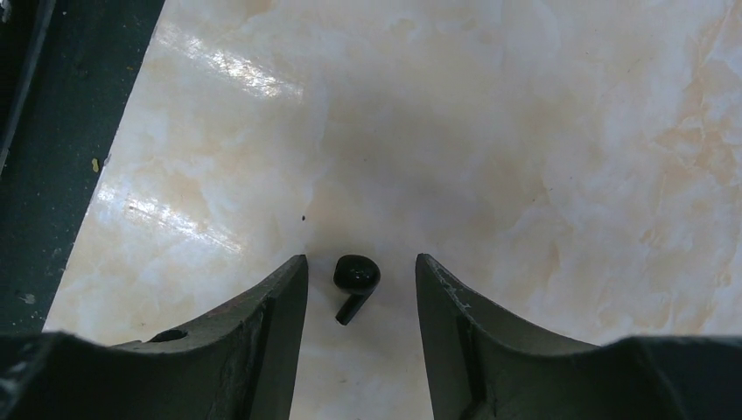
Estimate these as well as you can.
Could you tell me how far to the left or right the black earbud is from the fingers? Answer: left 2 mm
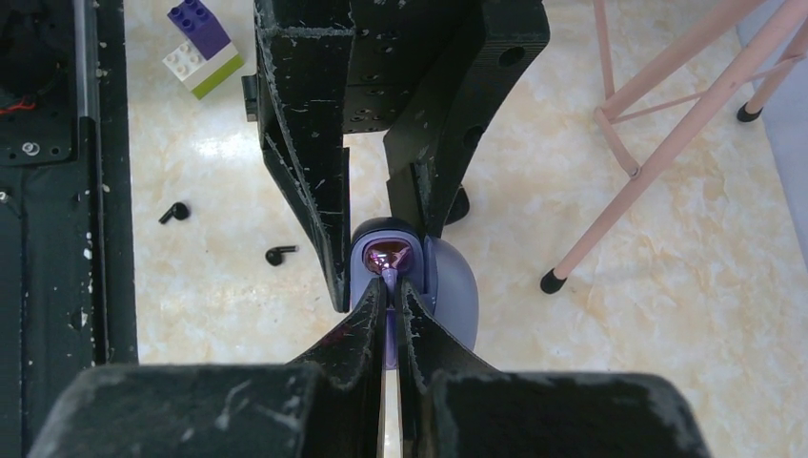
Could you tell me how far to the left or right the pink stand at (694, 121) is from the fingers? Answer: right 193 mm
